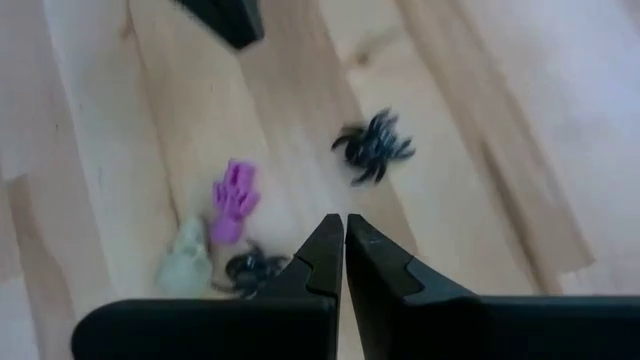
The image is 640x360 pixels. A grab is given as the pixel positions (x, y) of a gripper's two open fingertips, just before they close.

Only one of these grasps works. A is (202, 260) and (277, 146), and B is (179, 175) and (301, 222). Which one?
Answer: B

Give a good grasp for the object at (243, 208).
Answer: [[226, 139], [255, 271]]

